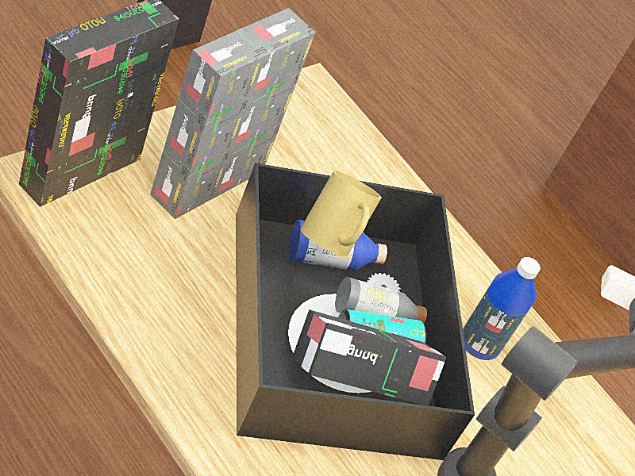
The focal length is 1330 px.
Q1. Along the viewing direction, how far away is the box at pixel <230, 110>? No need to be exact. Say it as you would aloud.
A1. one hundred ninety centimetres

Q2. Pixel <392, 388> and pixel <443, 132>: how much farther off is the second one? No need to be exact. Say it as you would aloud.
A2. one hundred ninety centimetres

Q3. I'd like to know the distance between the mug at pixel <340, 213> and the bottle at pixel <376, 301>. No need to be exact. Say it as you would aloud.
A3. fourteen centimetres

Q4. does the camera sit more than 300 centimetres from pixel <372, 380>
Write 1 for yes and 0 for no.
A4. 0

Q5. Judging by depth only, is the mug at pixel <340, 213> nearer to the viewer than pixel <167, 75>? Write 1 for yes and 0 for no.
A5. 1

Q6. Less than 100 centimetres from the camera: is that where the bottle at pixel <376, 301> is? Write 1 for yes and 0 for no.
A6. 0

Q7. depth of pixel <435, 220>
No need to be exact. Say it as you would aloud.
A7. two hundred six centimetres

